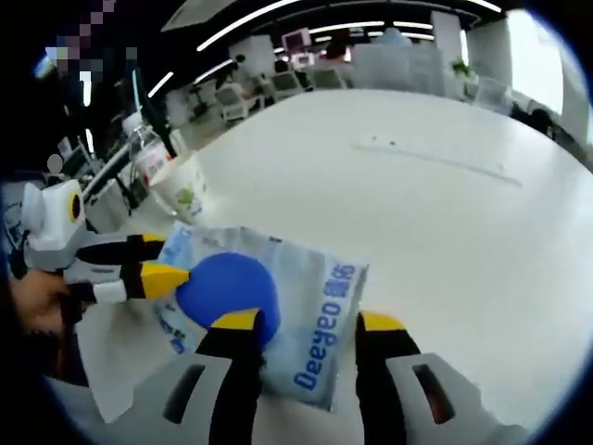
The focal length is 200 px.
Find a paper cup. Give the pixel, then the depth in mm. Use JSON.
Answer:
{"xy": [185, 190], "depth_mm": 200}

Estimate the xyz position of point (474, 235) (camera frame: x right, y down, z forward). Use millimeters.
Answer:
(161, 9, 135)

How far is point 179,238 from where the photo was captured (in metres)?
0.192

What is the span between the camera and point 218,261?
0.541ft

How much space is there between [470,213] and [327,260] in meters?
0.161

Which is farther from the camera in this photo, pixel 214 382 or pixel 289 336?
pixel 289 336

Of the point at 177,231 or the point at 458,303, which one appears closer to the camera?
the point at 458,303

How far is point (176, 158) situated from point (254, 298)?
0.732 feet

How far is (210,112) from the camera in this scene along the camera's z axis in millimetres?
4164

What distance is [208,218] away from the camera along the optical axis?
0.786 ft

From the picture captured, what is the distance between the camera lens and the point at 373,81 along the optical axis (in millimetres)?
716

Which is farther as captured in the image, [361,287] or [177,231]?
[177,231]

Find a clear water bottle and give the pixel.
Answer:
[148, 154]

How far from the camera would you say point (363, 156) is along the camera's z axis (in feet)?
0.858

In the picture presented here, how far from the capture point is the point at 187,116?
4.038m

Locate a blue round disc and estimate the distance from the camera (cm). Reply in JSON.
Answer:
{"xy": [227, 287], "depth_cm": 14.5}

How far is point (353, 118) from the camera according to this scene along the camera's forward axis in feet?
1.275

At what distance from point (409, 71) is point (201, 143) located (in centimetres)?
396.0

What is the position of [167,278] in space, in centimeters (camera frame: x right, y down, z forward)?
(-11.5, 4.4, 13.1)

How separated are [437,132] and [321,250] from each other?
1.110 feet

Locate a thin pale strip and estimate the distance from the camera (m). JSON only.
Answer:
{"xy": [435, 158], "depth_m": 0.228}
